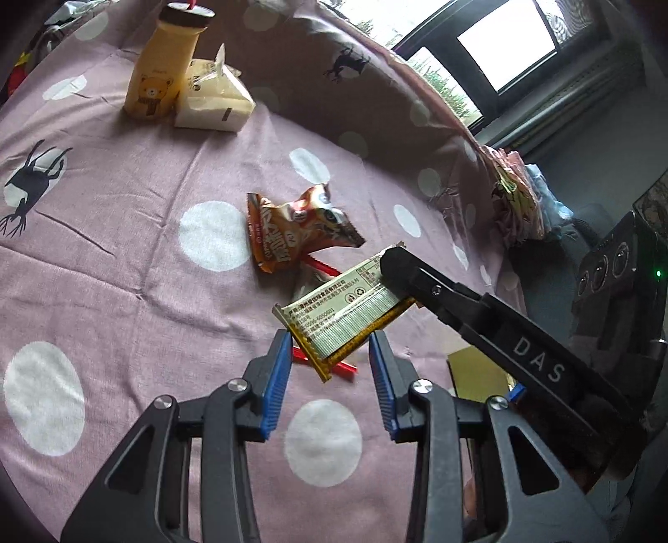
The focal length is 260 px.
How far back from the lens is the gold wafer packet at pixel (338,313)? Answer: 13.6 cm
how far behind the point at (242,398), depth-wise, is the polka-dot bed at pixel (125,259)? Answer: 6.2 cm
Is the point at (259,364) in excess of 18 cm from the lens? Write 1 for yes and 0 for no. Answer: 0
